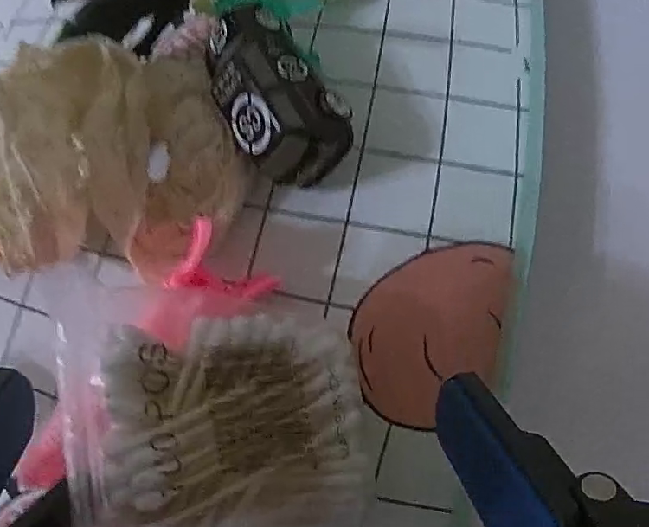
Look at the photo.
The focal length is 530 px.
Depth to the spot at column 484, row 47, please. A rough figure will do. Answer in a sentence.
The camera's distance to the spot at column 484, row 47 comes out to 198 millimeters.
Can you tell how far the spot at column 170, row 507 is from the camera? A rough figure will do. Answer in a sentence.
The camera is separated from the spot at column 170, row 507 by 106 millimeters.
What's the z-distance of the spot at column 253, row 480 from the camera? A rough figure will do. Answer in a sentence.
The spot at column 253, row 480 sits 116 millimeters from the camera.
